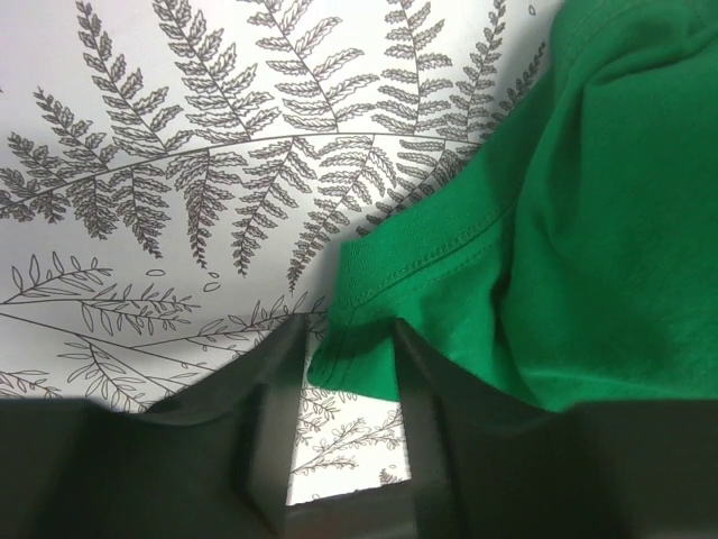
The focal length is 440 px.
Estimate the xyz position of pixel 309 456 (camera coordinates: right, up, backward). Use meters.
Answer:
(-0.019, -0.084, -0.201)

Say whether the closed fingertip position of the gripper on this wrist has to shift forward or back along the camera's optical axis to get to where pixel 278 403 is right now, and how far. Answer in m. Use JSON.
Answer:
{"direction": "back", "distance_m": 0.049}

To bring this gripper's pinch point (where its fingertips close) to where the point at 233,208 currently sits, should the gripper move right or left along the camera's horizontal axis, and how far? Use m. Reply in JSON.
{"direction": "left", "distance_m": 0.032}

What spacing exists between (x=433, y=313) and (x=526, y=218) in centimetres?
4.2

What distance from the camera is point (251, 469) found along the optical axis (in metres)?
0.075

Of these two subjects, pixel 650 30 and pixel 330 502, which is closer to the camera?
pixel 650 30

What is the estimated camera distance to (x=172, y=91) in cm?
10.4

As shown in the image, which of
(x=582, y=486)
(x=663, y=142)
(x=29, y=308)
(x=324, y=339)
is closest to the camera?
(x=582, y=486)

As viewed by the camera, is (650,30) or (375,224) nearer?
(650,30)

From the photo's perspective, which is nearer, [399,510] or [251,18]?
[251,18]

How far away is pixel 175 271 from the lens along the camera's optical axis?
0.423 feet

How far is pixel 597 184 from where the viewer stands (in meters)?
0.110

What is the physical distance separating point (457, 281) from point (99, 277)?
107mm

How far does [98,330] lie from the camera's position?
0.130 metres

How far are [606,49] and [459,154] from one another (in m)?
0.048

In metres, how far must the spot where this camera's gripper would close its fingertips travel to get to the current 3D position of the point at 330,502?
0.131

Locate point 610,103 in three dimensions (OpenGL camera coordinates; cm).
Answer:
(6.3, 4.1, -10.5)

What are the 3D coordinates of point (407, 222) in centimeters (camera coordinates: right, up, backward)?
(1.8, 1.6, -13.8)

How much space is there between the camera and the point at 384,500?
25.1 cm

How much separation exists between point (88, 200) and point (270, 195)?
0.153 feet

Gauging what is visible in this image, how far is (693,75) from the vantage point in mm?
95

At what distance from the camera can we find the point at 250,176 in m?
0.122

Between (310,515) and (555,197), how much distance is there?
7.89 inches

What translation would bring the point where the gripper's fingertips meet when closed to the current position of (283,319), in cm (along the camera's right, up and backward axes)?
(-2.2, 0.2, -0.4)

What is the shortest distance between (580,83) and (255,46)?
0.271 ft

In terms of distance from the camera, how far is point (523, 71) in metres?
0.135

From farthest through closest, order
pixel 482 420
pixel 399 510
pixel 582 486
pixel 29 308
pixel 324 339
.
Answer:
pixel 399 510 > pixel 324 339 > pixel 29 308 > pixel 482 420 > pixel 582 486
